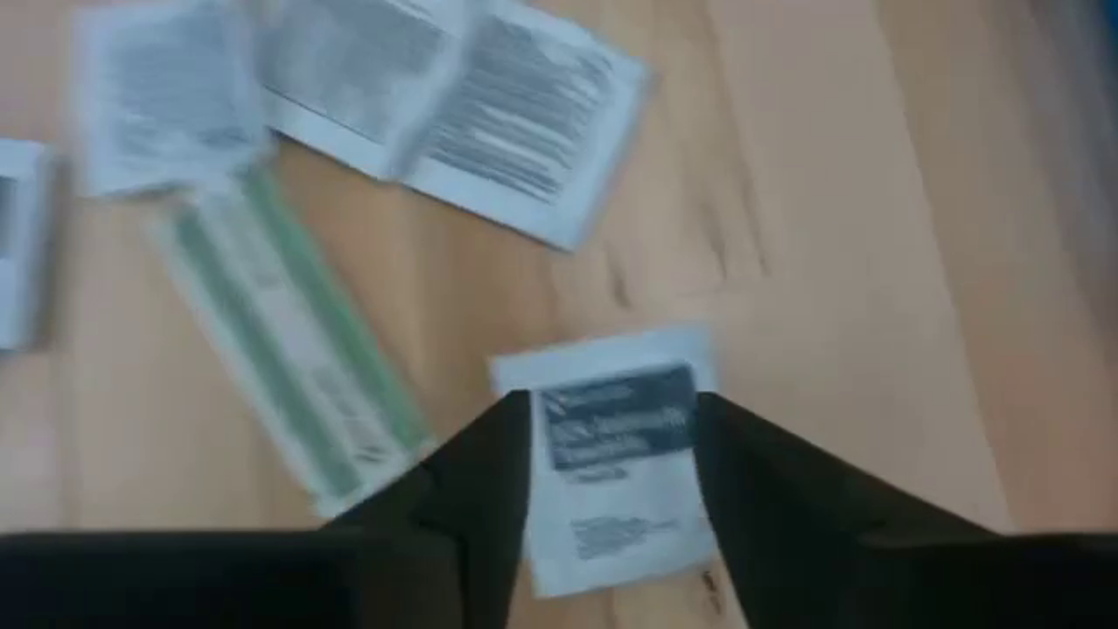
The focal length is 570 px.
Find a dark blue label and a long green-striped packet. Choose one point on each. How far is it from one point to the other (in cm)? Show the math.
Dark blue label: at (612, 453), depth ≈ 14.2 cm
Long green-striped packet: at (289, 352), depth ≈ 14.5 cm
Offset across the image ≈ 8.6 cm
Depth offset = 14.5 - 14.2 = 0.3 cm
Straight-line distance = √(offset across the image² + depth offset²) = √(8.6² + 0.3²) = 8.6 cm
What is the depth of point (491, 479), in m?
0.072
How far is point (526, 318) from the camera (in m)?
0.146
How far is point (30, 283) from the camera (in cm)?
14.1
